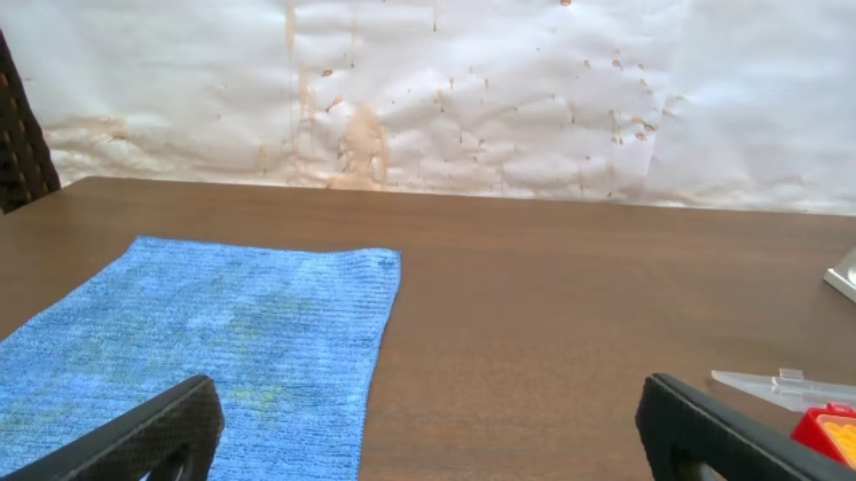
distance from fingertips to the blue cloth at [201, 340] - 0.305m.
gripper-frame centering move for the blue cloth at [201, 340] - Left: 0.186m; down: 0.149m.
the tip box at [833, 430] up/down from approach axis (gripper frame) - Down: 0.114m.
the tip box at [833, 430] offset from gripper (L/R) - Right: 0.210m.
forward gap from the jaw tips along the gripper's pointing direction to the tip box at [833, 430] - 0.100m.
